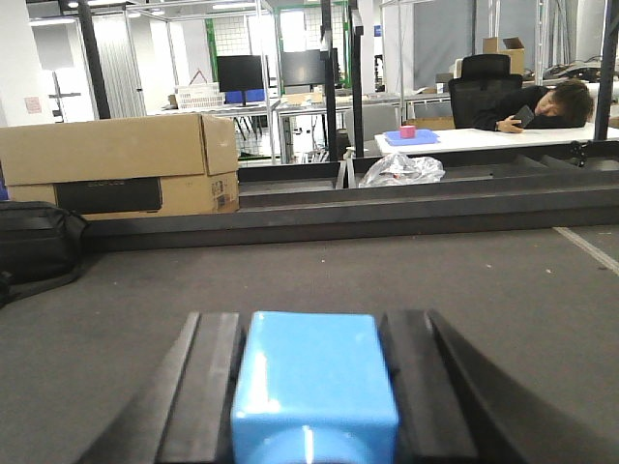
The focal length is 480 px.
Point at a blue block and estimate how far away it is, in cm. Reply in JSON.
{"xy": [314, 401], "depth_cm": 7.9}
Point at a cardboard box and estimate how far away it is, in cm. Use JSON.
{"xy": [149, 166], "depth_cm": 101.6}
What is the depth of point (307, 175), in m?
1.885
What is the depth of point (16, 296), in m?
0.874
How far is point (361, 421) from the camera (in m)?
0.075
